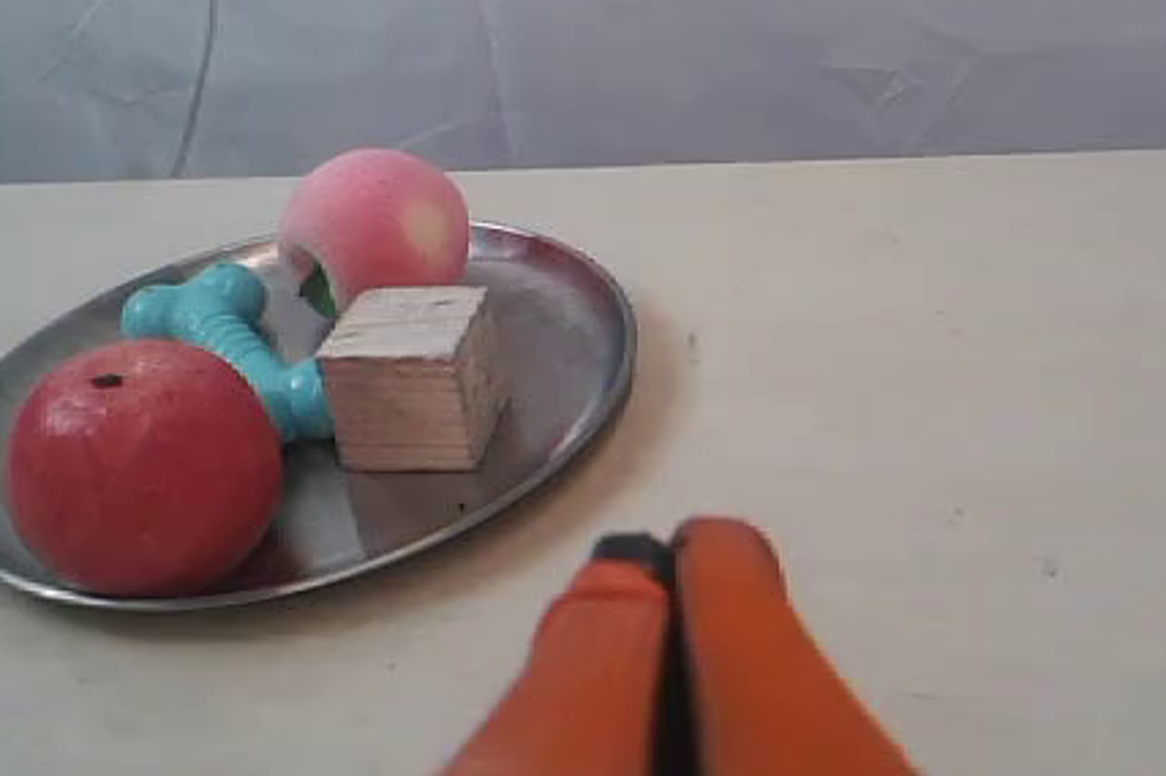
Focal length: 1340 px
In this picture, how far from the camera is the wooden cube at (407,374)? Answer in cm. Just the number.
47.3

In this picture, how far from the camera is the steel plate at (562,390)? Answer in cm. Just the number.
53.1

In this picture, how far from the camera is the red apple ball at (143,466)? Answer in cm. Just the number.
41.3

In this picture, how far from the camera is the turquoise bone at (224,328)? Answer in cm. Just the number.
55.3

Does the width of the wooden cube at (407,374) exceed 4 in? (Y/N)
N

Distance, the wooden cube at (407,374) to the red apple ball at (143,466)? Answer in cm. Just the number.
9.4

